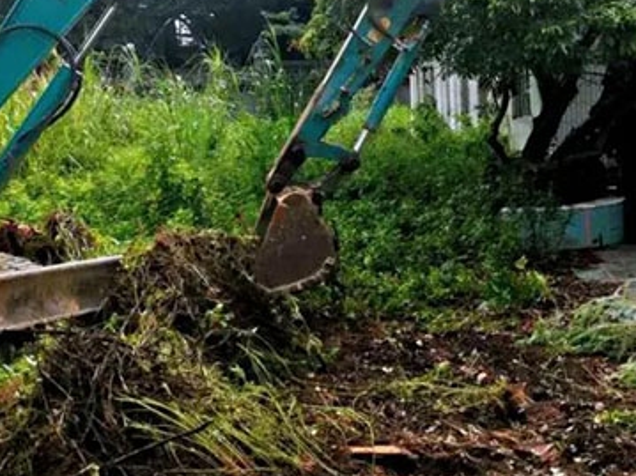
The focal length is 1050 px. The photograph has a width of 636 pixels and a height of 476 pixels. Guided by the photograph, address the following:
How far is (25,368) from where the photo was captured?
16.1ft

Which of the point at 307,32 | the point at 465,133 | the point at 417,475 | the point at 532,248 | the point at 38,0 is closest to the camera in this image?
the point at 417,475

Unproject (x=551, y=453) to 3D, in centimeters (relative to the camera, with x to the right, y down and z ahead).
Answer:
(99, 90, 453)

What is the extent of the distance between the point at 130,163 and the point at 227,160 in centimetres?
90

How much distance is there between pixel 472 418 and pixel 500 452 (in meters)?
0.46

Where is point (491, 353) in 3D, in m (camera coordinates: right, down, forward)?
(0.99, 0.65, 6.07)

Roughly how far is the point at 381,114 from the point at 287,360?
165 cm

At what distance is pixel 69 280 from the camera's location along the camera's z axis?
518 cm

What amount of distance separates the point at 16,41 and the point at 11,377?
179 cm

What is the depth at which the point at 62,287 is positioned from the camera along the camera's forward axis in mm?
5161

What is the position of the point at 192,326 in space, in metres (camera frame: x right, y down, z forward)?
(-0.63, 0.44, 5.38)

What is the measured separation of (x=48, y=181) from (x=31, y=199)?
0.62 meters

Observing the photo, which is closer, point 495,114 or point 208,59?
point 495,114

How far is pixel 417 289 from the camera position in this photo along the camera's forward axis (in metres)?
7.31

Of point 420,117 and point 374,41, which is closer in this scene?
point 374,41

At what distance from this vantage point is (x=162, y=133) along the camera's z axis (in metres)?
10.6

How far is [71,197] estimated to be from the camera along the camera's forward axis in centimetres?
944

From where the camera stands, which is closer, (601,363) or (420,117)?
(601,363)

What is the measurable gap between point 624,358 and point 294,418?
2169 mm

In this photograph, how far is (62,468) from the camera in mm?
4147

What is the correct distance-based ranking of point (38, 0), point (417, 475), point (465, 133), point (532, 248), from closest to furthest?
point (417, 475) → point (38, 0) → point (532, 248) → point (465, 133)

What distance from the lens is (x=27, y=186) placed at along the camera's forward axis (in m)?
10.2

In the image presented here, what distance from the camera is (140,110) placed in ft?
38.7
